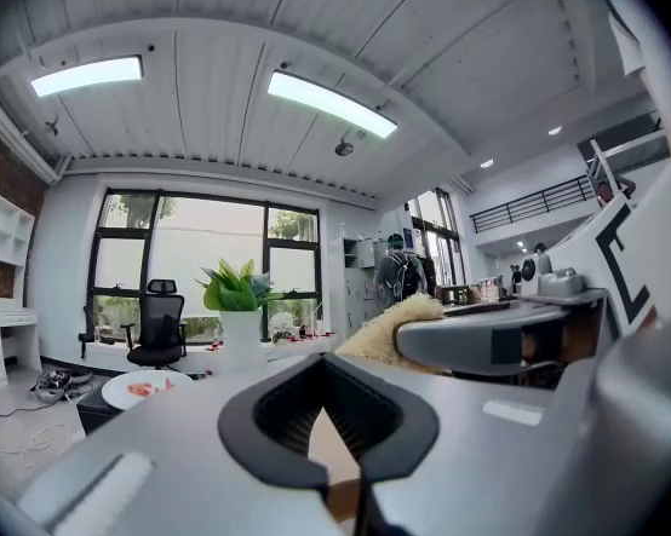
Depth of the spot at 222,136 from the viewer in metres? Just the number. -> 1.64
Depth estimate for the spot at 331,214, please. In metres, please. Just the number. -> 3.14
Judging by depth only, is the spot at 244,109 nearer to the viewer than the spot at 252,219? (yes/no) -> yes
how far away is the spot at 218,209 from the camera in this shot
In metres, please. Just the number. -> 2.37
Need depth of the spot at 417,107 from the camera. In metres, please. Just the number. -> 1.35
Can you tell how far the spot at 361,305 is from the camera in metres? Just the number. -> 2.56
How far is it from the spot at 252,219 over to the spot at 244,109 in metres? Just the number. -> 1.58
